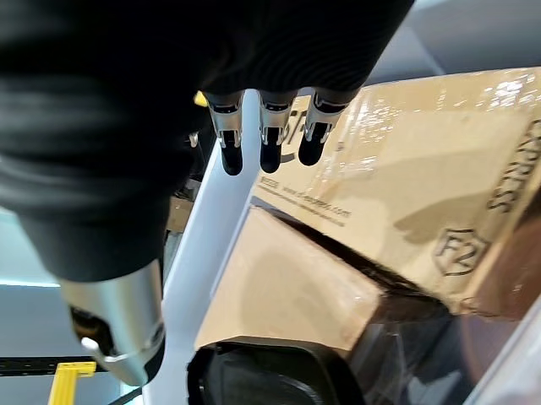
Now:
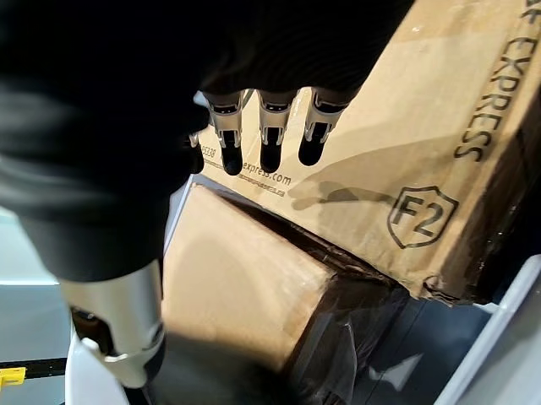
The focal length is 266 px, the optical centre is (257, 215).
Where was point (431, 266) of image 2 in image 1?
[467, 290]
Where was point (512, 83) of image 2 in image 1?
[534, 154]
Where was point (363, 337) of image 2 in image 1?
[411, 348]
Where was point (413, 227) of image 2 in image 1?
[454, 260]
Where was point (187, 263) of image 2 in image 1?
[247, 273]
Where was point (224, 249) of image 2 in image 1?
[282, 263]
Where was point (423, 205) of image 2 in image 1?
[462, 243]
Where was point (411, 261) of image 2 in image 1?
[451, 286]
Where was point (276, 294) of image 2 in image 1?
[332, 305]
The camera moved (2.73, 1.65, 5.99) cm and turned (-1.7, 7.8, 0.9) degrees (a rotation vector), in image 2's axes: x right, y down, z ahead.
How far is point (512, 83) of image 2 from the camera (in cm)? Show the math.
Same point in image 1: (534, 154)
Lens distortion: small
With the camera's turn undone = (534, 154) rotated by (1.7, -7.8, -0.9) degrees = (468, 150)
Shift in y = 150 - 83 = 67 px
Pixels from centre = 150 - 215 = -65 px
Depth = (focal length · move down - pixels from centre · move ahead) / shift = (266 · 1.65 - (-65) · 5.99) / 67 = (438.9 - (-389.35)) / 67 = 828.25 / 67 = 12.4 cm
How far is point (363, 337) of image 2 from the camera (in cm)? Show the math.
Same point in image 1: (411, 348)
Lens distortion: small
With the camera's turn undone = (411, 348) rotated by (1.7, -7.8, -0.9) degrees = (366, 328)
Shift in y = 328 - 337 = -9 px, too small to triangulate
Depth by eye ≈ 30.2 cm
